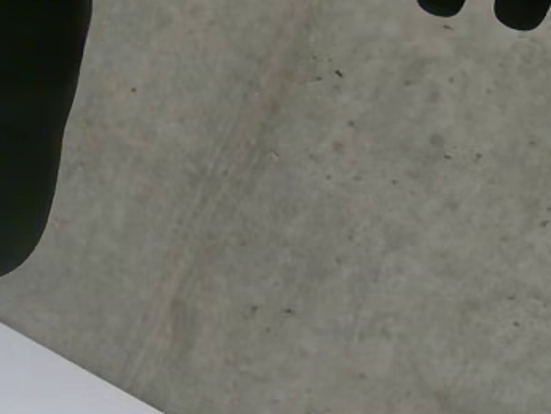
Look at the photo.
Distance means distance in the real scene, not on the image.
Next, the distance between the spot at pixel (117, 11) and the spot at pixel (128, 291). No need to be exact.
32 cm
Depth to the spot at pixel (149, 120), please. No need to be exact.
74 cm
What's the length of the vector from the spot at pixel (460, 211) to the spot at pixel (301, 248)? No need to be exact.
18 cm
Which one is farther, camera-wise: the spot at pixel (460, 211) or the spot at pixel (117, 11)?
the spot at pixel (117, 11)
